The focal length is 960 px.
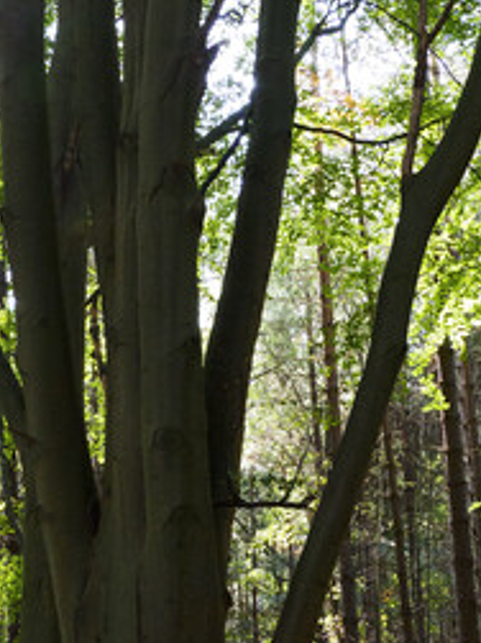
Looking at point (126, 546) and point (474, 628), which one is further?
point (474, 628)

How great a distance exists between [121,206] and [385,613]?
16626 mm

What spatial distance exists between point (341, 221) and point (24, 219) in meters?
4.88

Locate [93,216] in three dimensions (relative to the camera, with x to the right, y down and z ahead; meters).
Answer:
(-0.79, -0.55, 5.12)

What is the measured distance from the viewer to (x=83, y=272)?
6.36 meters

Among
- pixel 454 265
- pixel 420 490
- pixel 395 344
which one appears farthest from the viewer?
pixel 420 490

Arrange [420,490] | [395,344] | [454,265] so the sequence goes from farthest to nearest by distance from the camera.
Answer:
1. [420,490]
2. [454,265]
3. [395,344]

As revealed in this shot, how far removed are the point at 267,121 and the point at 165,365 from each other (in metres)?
1.43

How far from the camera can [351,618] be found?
12.7 metres

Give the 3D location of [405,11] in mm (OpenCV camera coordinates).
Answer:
(1366, -2588, 8608)

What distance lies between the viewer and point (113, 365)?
4.61m

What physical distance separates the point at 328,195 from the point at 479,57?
17.0 feet

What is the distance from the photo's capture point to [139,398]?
434cm

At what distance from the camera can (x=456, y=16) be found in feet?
28.1

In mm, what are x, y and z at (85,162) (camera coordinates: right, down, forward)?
(-830, -836, 5155)

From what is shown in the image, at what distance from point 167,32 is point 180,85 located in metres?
0.24

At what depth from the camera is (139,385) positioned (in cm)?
434

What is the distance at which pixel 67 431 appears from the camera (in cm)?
483

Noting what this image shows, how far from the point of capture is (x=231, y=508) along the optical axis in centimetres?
445

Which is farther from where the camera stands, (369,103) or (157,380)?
(369,103)

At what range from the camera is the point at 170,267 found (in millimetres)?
4298

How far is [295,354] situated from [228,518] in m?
17.1

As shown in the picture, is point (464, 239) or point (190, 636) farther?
point (464, 239)
